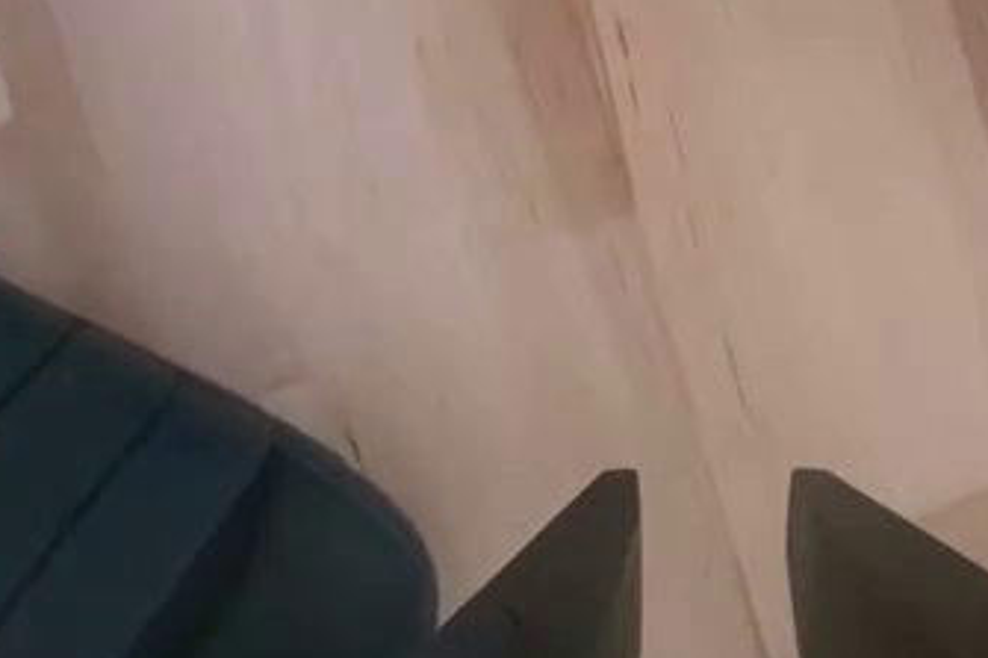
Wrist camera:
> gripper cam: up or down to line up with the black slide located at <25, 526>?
down
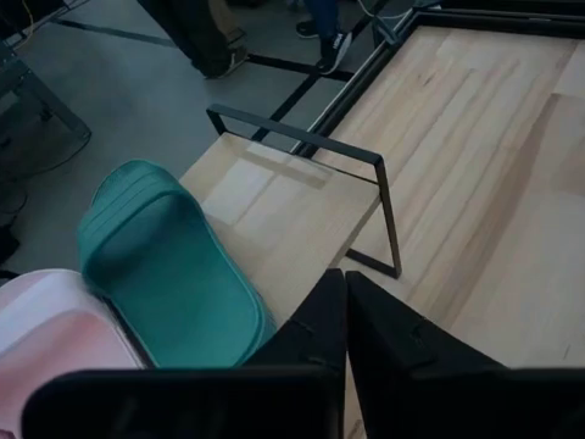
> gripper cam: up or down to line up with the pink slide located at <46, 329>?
down
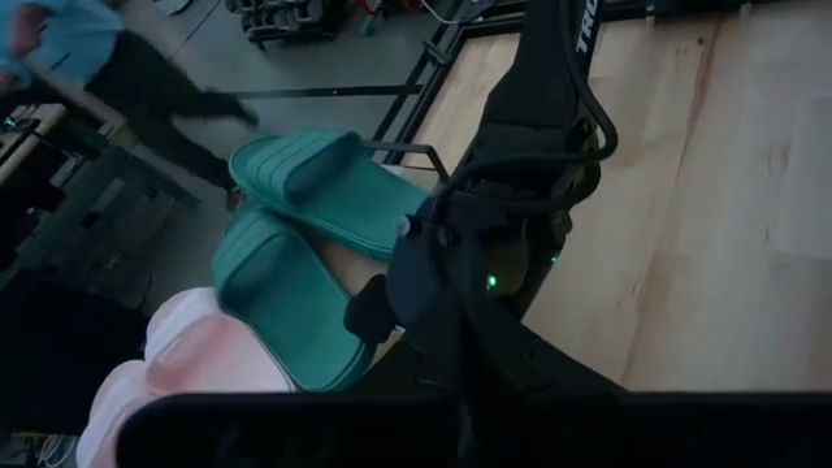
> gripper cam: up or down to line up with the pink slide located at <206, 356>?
down
